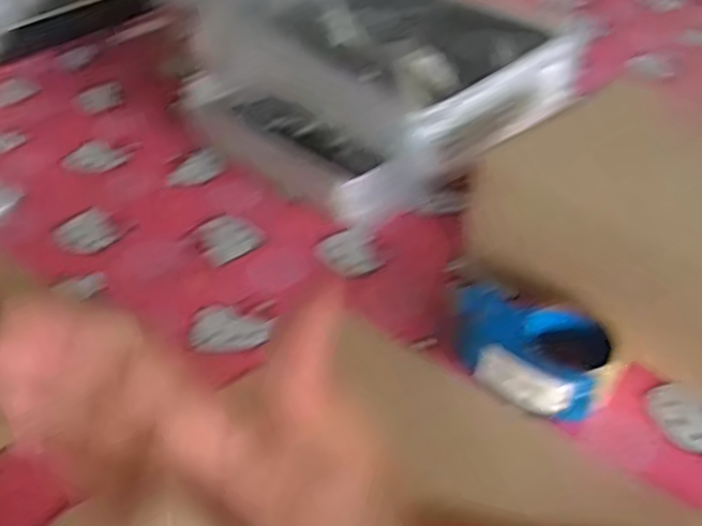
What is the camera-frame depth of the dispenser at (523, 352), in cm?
71.4
